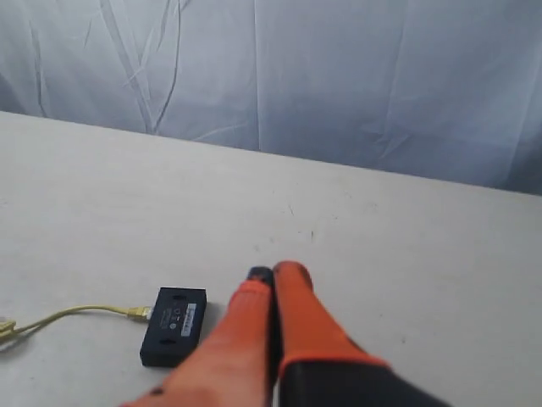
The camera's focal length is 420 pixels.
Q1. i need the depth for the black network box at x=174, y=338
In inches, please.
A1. About 17.2 in from the camera.

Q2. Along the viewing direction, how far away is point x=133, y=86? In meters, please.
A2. I'd estimate 0.923 m.

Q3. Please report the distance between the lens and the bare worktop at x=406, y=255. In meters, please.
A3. Approximately 0.573 m.

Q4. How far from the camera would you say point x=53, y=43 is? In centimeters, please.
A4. Depth: 90.9 cm.

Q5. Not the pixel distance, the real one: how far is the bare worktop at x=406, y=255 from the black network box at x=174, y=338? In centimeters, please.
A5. 32.3 cm

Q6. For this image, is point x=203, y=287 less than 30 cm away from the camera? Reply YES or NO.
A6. NO

